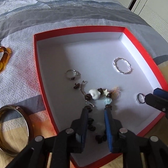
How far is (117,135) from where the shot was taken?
2.87 inches

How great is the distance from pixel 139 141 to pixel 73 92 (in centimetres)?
11.0

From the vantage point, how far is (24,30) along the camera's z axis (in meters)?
0.196

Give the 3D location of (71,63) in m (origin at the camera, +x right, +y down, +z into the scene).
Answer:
(-0.023, -0.036, 0.174)

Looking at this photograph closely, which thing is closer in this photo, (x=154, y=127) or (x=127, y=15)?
(x=154, y=127)

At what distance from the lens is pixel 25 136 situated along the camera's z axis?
4.28 inches

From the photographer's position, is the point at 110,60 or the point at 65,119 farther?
the point at 110,60

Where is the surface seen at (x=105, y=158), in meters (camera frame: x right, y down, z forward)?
(0.021, 0.082, 0.089)

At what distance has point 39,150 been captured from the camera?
5.7 centimetres

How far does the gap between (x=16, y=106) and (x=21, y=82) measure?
0.040m

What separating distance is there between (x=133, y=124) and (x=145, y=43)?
0.820ft

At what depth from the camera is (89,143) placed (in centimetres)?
11.9

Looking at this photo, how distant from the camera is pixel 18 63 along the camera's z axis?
0.507 ft

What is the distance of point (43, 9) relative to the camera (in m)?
0.270

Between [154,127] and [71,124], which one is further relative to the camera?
[154,127]

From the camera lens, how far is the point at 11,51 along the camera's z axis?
16.4 cm

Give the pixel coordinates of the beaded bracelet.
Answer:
[95,95]

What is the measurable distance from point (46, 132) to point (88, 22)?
273mm
